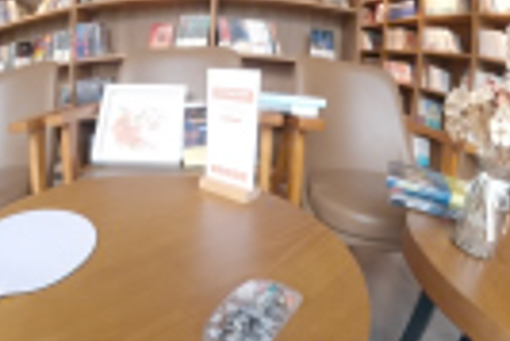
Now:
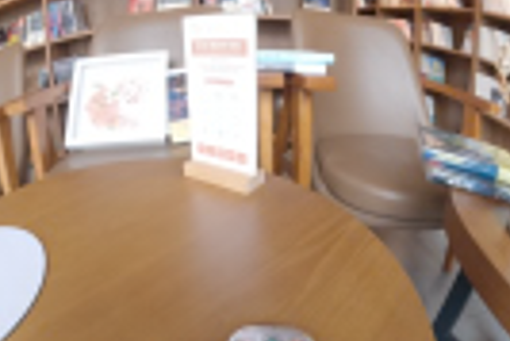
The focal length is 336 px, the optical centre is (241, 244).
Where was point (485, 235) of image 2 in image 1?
[431, 245]
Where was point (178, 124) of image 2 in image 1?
[191, 151]
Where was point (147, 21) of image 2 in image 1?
[170, 56]
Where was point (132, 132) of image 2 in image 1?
[151, 153]
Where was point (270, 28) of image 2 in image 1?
[276, 69]
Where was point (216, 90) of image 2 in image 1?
[228, 125]
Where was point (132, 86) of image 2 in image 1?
[153, 113]
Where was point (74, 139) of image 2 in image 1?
[100, 154]
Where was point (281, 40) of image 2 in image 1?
[285, 80]
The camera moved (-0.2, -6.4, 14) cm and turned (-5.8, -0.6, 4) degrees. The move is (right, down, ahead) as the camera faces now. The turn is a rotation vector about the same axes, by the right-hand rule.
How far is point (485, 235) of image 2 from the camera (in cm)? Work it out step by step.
Match in image 1: (431, 245)
Lens distortion: too large to triangulate
Depth ≈ 34.9 cm
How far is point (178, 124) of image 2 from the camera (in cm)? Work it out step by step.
Match in image 1: (191, 151)
Lens distortion: too large to triangulate
Depth ≈ 87.0 cm
